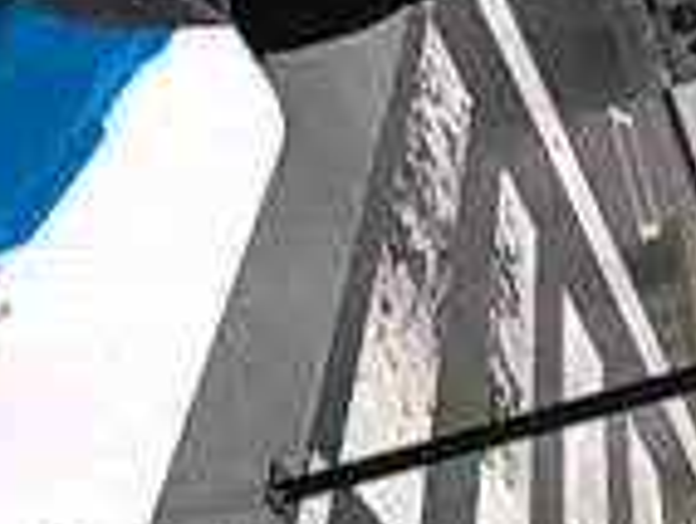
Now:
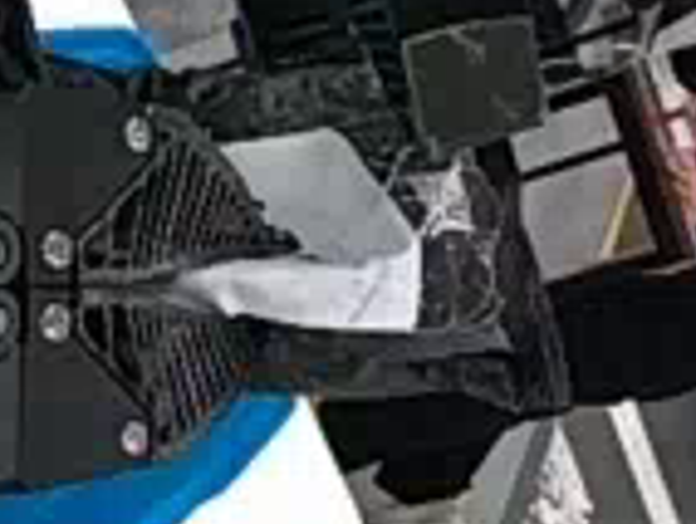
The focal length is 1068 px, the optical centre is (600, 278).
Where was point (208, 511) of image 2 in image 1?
[149, 72]
